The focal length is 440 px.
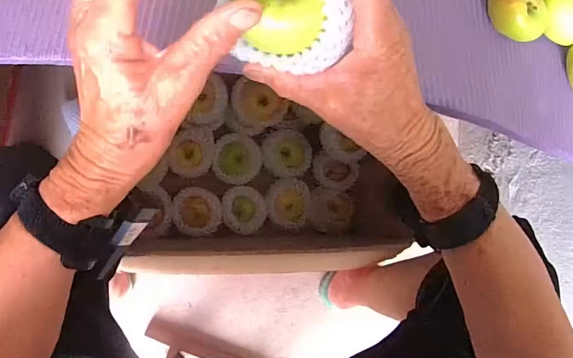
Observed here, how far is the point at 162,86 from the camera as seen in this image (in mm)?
197

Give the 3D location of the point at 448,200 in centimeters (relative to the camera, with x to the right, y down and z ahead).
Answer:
(10.3, 1.1, 26.2)

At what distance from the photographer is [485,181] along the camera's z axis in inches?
10.95

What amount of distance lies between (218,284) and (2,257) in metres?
0.556

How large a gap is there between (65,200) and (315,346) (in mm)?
628

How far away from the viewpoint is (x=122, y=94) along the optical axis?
194mm

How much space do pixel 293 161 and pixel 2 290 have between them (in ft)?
1.771

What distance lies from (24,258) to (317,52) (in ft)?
0.662

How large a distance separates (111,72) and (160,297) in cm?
59.5

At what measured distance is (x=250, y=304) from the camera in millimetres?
754

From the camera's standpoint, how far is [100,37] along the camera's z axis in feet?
0.583

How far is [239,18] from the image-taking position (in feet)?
0.627

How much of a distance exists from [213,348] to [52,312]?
51.3 cm

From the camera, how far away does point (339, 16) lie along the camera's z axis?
0.208m

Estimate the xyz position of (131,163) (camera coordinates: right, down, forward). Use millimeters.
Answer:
(-80, -9, 217)

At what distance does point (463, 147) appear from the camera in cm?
84.9

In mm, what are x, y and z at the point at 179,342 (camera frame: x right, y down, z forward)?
(-177, 281, 698)

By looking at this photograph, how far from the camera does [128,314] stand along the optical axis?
672 mm
